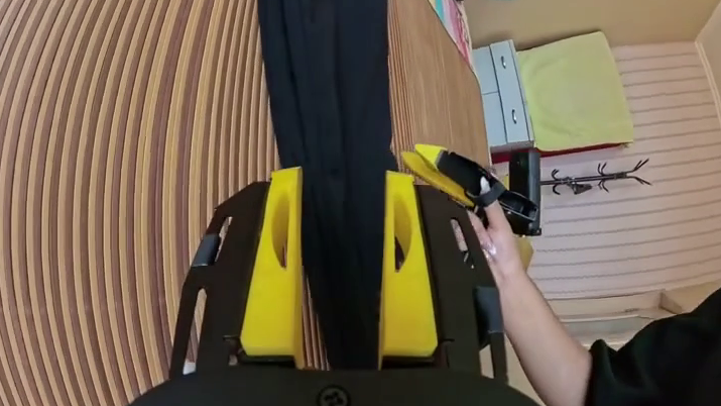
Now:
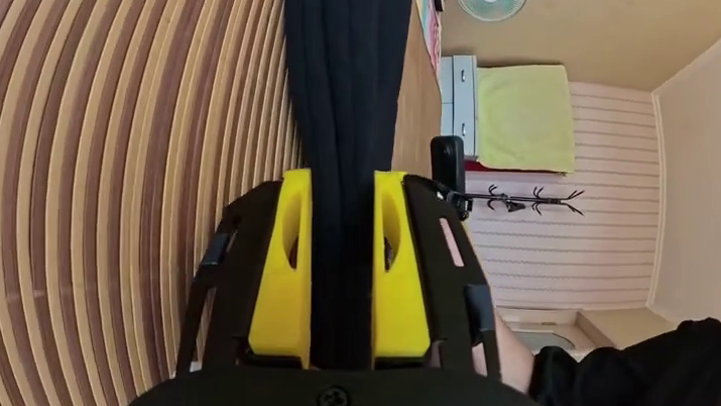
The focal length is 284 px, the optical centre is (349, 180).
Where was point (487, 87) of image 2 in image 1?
[530, 68]
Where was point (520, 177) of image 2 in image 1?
[581, 156]
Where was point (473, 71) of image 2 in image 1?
[513, 55]
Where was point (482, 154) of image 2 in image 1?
[538, 138]
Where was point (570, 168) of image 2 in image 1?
[630, 137]
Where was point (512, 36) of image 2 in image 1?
[542, 12]
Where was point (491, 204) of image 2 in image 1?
[556, 189]
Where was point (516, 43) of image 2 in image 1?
[548, 18]
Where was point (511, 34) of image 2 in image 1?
[541, 10]
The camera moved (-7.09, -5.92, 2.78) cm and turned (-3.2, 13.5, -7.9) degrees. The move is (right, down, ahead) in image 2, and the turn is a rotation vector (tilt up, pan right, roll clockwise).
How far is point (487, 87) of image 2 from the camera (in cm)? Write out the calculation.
In image 1: (530, 68)
Lens distortion: too large to triangulate
Estimated depth ~ 239.9 cm
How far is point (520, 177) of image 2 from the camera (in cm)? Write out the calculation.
In image 1: (581, 156)
Lens distortion: too large to triangulate
Estimated depth ~ 249.9 cm
